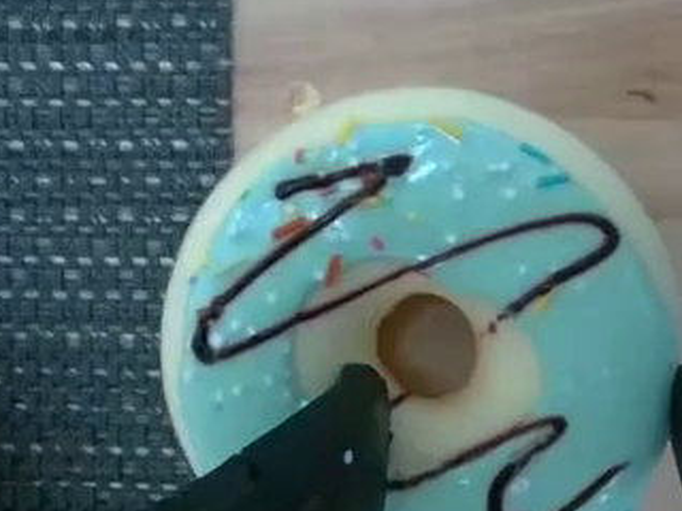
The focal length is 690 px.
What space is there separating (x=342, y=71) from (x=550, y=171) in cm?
5.0

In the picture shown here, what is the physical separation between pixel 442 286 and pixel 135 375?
0.068 metres

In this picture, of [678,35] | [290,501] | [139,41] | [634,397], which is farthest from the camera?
[139,41]

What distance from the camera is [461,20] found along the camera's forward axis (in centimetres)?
12.7

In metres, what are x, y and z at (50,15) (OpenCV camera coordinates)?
(-0.054, -0.045, 0.143)

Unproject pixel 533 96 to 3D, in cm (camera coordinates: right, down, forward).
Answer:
(3.6, -2.9, 12.4)

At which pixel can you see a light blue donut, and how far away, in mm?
(418, 345), 105 mm

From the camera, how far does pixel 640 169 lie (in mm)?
120

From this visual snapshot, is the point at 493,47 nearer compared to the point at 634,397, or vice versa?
the point at 634,397

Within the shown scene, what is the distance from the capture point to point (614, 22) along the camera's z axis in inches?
4.77

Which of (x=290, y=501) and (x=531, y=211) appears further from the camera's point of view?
(x=531, y=211)

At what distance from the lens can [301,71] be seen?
13.3cm

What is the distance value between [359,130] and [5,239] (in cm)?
8.0

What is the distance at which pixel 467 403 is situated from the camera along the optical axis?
10.1 centimetres

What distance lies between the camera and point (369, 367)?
4.08 inches

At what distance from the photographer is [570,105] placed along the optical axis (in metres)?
0.123

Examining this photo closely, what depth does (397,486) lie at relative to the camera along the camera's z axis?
102 millimetres
